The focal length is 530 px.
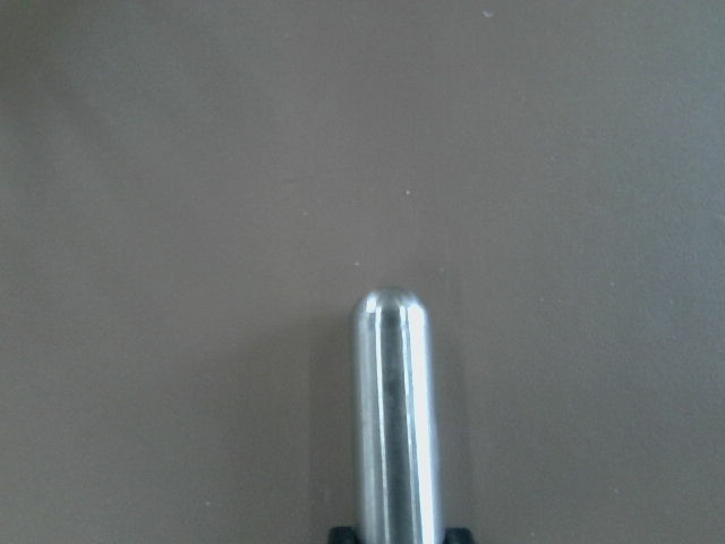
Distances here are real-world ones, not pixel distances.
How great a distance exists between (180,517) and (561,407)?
0.395 feet

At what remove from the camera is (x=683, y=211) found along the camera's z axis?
0.168 metres

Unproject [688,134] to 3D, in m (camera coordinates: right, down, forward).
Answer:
(0.106, -0.046, 0.172)

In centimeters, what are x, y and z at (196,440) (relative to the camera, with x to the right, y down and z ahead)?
(-5.1, 5.1, 16.2)

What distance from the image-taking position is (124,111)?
6.94 inches

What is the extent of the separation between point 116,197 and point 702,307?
7.50 inches

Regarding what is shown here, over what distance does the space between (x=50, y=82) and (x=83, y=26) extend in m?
0.022

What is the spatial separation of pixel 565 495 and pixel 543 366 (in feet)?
0.127

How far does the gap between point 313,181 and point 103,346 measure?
8.4 centimetres

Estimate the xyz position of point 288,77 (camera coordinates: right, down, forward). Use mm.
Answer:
(-25, -66, 177)

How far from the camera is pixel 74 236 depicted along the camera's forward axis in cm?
17.1

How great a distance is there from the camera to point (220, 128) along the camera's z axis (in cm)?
17.5

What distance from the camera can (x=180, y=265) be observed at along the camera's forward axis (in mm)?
169

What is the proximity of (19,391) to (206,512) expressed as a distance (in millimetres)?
70

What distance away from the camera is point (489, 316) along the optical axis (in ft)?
0.542

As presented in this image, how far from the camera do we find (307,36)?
0.179 meters

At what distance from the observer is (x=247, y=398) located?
163 millimetres

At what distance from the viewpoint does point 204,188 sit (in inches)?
6.78
